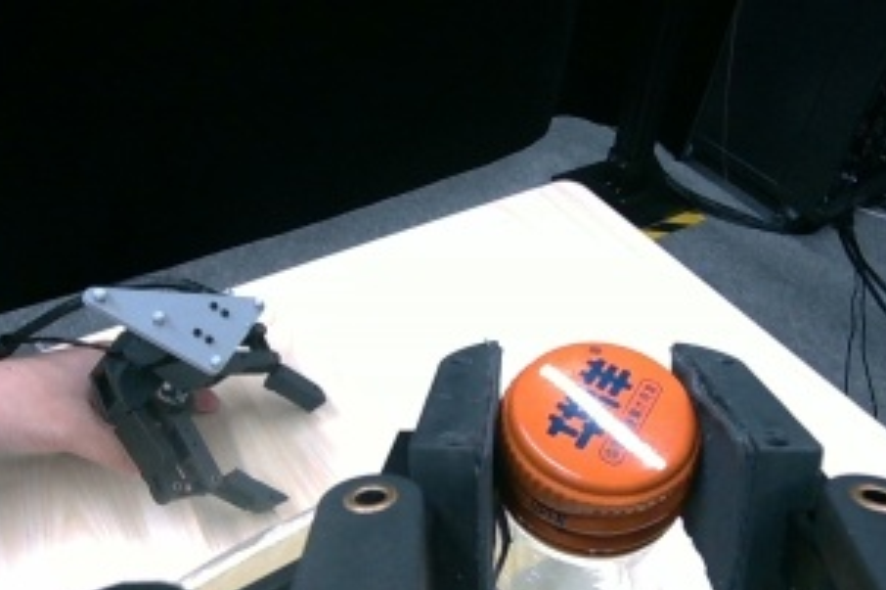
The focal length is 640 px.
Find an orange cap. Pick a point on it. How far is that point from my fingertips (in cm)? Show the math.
Where the fingertips would meet: at (580, 389), depth ≈ 11.2 cm
Orange cap: at (597, 412), depth ≈ 8.6 cm
Ahead = object depth - fingertip depth = 8.6 - 11.2 = -2.6 cm
Right of the fingertips ≈ 0.0 cm
Down from the fingertips ≈ 0.2 cm
Straight-line distance = sqrt(ahead^2 + right^2 + down^2) = sqrt((-2.6)^2 + 0.0^2 + 0.2^2) = 2.6 cm
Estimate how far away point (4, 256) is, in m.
1.047
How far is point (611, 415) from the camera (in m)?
0.086
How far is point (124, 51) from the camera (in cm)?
93.2
